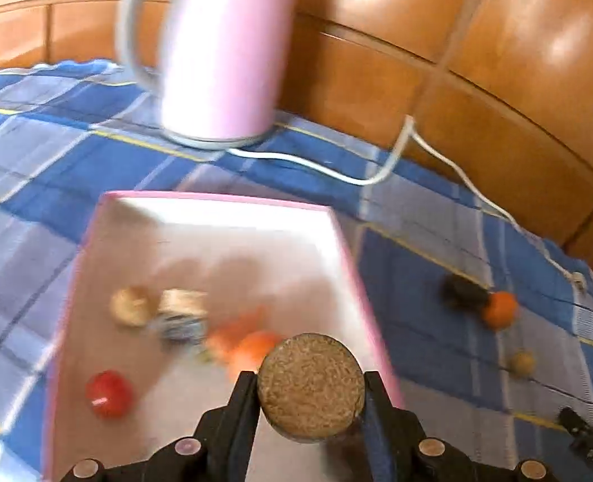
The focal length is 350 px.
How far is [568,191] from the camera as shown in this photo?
0.462m

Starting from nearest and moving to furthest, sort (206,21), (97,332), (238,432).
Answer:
(238,432), (97,332), (206,21)

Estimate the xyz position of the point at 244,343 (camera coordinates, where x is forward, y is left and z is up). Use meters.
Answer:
(0.175, 0.028, -0.053)

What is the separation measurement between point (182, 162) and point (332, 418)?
31.8 cm

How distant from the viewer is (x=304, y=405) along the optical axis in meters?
0.093

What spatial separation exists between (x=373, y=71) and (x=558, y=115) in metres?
0.298

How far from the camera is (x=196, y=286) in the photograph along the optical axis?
9.25 inches

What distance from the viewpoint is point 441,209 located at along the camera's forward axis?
43.6cm

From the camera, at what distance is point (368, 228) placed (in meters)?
0.347

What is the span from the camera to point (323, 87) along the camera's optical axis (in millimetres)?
496

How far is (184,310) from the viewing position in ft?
0.604

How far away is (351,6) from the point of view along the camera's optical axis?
410 millimetres

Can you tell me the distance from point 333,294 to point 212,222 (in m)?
0.115

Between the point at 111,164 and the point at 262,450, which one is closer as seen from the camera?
the point at 262,450

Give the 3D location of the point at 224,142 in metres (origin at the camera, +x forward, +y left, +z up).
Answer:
(0.375, 0.080, 0.112)

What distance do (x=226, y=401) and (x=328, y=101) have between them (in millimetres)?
458

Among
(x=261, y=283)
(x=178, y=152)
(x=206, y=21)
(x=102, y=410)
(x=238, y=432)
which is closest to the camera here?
(x=238, y=432)

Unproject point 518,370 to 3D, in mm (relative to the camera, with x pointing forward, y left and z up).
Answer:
(260, -209, -114)

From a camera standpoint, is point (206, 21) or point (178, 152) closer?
point (206, 21)

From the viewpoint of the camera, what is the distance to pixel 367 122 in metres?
0.512

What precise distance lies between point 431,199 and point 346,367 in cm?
39.7

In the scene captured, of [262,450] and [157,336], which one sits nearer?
[262,450]

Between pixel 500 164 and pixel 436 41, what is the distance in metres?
0.220
